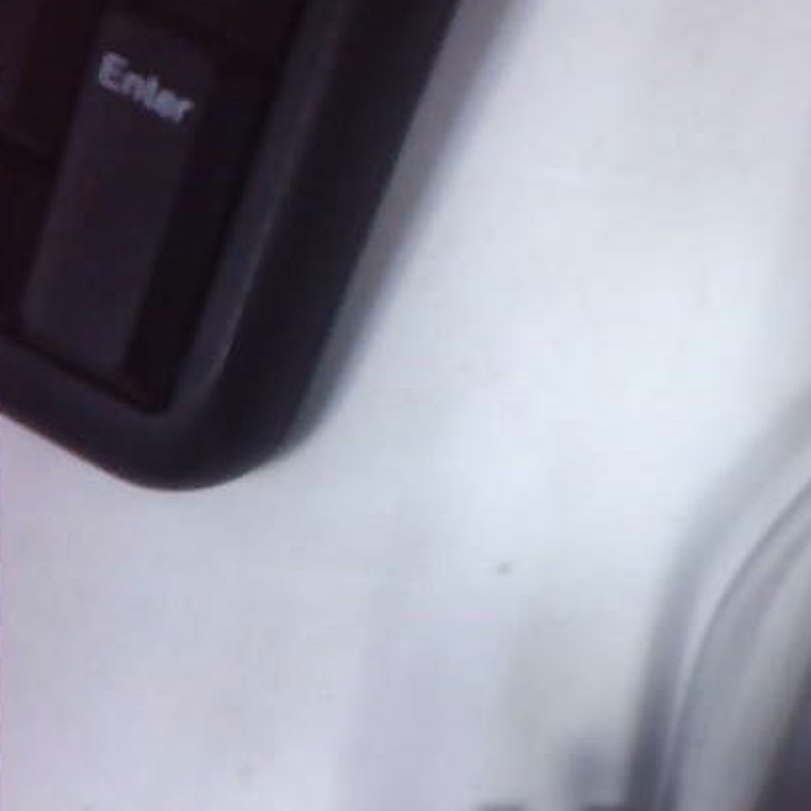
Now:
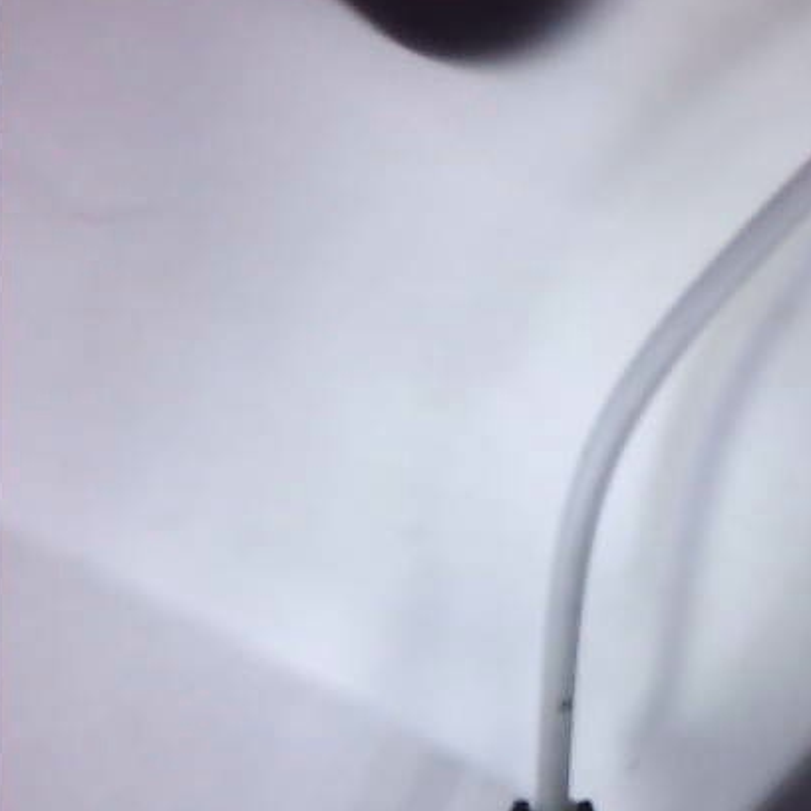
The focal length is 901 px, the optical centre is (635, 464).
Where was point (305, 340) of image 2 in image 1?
[113, 746]
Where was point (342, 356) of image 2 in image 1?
[149, 754]
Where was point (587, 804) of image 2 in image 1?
on the gripper
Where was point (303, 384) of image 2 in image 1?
[120, 786]
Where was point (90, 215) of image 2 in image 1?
out of view
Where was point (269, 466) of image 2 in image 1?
out of view
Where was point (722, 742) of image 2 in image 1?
out of view
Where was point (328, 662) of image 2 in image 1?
out of view
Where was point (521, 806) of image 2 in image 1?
on the gripper
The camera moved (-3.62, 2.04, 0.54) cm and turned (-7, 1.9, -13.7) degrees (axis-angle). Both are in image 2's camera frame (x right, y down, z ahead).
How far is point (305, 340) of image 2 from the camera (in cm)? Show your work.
In image 1: (113, 746)
Lens distortion: small
With the camera's turn undone = (113, 746) rotated by (7, -1.9, 13.7) degrees = (45, 501)
Parallax in x = 45 − 305 = -260 px
Pixels from centre = 45 − 635 = -590 px
Depth = (focal length × move right − pixels from centre × move ahead) ÷ parallax = (901 × (-3.62) − (-590) × 0.54) ÷ (-260) = (-3261.62 − (-318.6)) ÷ (-260) = -2943.02 ÷ (-260) = 11.3 cm
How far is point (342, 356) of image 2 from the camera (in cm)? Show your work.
In image 1: (149, 754)
Lens distortion: small
With the camera's turn undone = (149, 754) rotated by (7, -1.9, 13.7) degrees = (80, 517)
Parallax in x = 80 − 342 = -262 px
Pixels from centre = 80 − 635 = -555 px
Depth = (focal length × move right − pixels from centre × move ahead) ÷ parallax = (901 × (-3.62) − (-555) × 0.54) ÷ (-262) = (-3261.62 − (-299.7)) ÷ (-262) = -2961.92 ÷ (-262) = 11.3 cm
